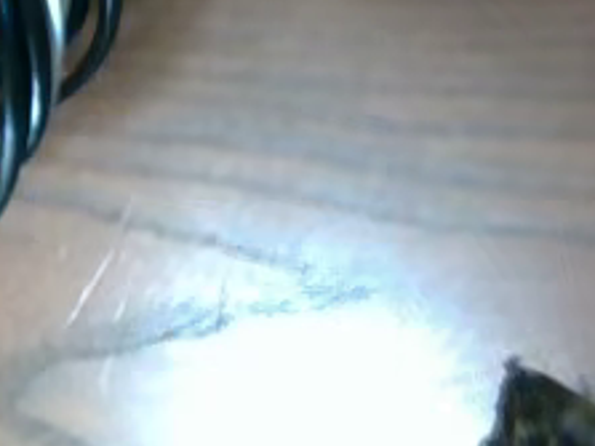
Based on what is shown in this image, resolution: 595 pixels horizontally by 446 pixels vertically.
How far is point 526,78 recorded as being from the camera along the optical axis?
0.580 feet

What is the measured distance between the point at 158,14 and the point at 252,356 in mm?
81

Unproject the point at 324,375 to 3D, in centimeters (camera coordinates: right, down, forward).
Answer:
(0.5, 3.4, 20.2)

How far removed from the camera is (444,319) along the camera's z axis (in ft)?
0.631

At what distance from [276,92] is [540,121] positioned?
0.052 meters

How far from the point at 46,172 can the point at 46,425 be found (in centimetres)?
6.9

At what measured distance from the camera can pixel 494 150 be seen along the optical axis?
181 millimetres

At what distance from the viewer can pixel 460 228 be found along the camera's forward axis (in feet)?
0.613

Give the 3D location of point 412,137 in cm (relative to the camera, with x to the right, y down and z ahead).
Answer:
(2.2, -1.8, 18.4)

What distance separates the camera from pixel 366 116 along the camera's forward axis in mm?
185

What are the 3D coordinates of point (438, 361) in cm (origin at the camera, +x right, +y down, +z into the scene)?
(2.9, 2.9, 19.5)

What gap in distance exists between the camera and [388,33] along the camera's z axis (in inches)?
7.09

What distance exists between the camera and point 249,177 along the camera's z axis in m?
0.194

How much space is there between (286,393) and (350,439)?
17 mm

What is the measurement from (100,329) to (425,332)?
0.078 metres

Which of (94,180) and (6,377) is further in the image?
(6,377)

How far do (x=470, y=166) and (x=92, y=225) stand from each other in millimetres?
87

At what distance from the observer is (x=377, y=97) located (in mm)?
184

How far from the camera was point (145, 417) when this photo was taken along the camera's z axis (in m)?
0.216
